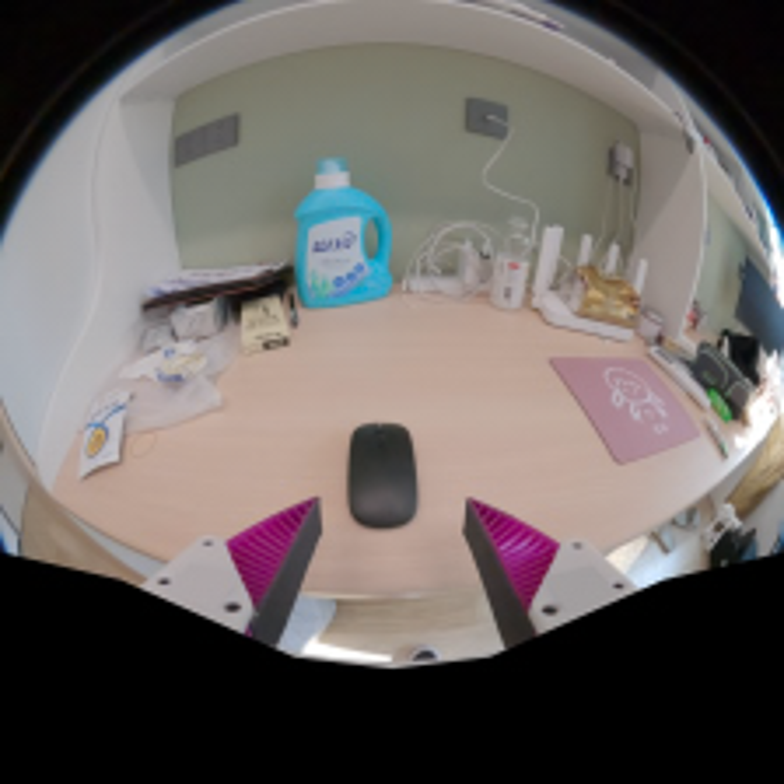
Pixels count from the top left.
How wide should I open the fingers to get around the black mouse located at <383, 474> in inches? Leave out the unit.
2.0
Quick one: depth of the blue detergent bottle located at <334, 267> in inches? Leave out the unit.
19.4
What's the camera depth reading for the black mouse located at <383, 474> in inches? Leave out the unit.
9.6
